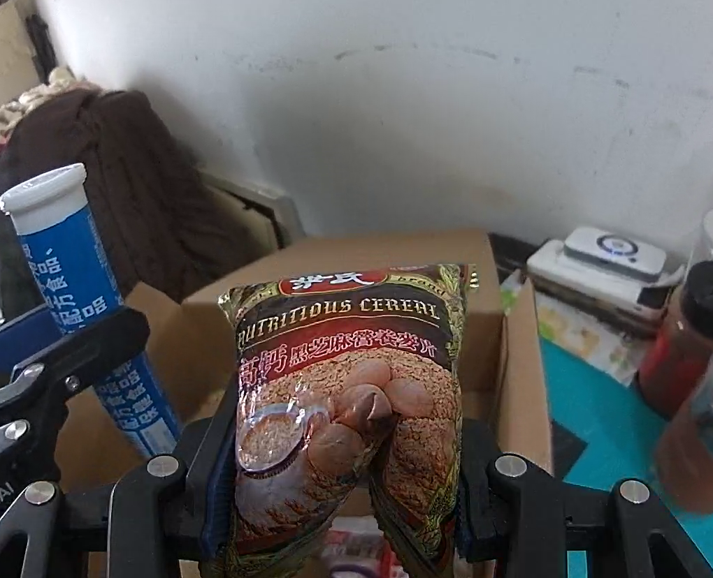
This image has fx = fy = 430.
estimated 3D distance, point <415, 61> to point <658, 543>	46 cm
estimated 3D distance, point <158, 162> to point <288, 130>	24 cm
estimated 3D distance, point <351, 295> to point <120, 172>	69 cm
depth difference (point <351, 295> farther than point <658, 543>)	4 cm
closest between point <158, 162> and point <45, 167>	Point <45, 167>
deeper object, point <415, 61> vs point <120, 172>	Point <120, 172>
point <288, 130> depth estimate	66 cm
